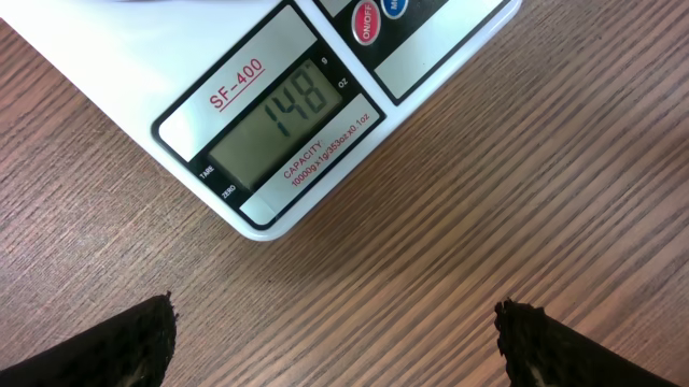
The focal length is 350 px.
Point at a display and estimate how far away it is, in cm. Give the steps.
Pixel: (291, 112)
Opposite edges: (229, 172), (324, 78)
Span in the image = √((324 - 229)² + (172 - 78)²) = 134 px
Real span ≈ 5.0 cm
Distance from the camera = focal length × real span / span in the image = 350 × 5.0 / 134 = 13.1 cm
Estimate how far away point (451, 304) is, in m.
0.176
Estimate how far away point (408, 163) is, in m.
0.160
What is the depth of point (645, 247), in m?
0.187
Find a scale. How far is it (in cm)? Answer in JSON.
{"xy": [259, 89], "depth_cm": 12.5}
